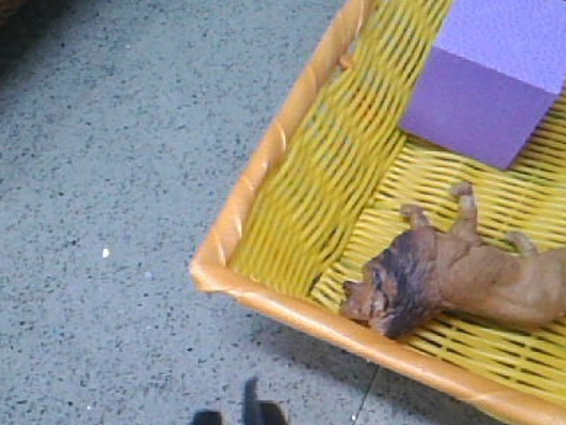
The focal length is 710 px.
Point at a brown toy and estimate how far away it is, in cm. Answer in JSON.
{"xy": [431, 269], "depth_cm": 29.9}
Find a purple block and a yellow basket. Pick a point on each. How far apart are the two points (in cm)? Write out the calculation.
Purple block: at (496, 66), depth ≈ 32.0 cm
Yellow basket: at (309, 211), depth ≈ 32.3 cm
Difference across the image ≈ 10.5 cm
Depth difference = 32.3 - 32.0 = 0.3 cm
Total distance = √(difference across the image² + depth difference²) = √(10.5² + 0.3²) = 10.5 cm
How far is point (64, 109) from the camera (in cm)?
42.1
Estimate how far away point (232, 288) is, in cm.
26.5
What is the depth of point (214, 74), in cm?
43.0
